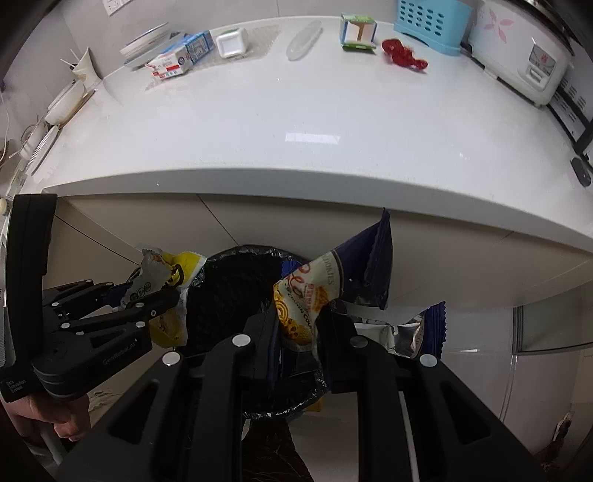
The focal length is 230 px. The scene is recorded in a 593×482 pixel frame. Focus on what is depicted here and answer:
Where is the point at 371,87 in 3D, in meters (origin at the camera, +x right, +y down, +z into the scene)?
(0.074, -0.164, 0.195)

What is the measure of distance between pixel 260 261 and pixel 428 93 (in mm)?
352

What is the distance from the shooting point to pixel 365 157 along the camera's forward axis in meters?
0.156

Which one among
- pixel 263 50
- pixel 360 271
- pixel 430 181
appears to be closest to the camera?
pixel 360 271

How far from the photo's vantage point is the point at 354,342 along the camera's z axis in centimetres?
7.6

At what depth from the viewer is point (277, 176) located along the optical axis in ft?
0.540

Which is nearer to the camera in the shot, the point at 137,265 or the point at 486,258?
the point at 486,258

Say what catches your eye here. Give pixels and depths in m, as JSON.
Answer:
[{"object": "blue cookie bag", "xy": [334, 286], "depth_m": 0.091}, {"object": "red wrapper", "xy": [400, 56], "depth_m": 0.204}]

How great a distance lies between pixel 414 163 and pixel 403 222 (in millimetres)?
91

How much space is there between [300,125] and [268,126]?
2.8 centimetres

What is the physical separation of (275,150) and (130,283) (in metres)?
0.175

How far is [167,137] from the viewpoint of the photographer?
0.613ft

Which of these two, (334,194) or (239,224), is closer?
(334,194)

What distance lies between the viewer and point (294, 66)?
0.222 m

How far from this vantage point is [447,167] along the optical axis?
0.492ft

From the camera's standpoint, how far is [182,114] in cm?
20.1

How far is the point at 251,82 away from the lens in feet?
0.695

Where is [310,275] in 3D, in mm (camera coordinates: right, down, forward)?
(3, 13, 89)
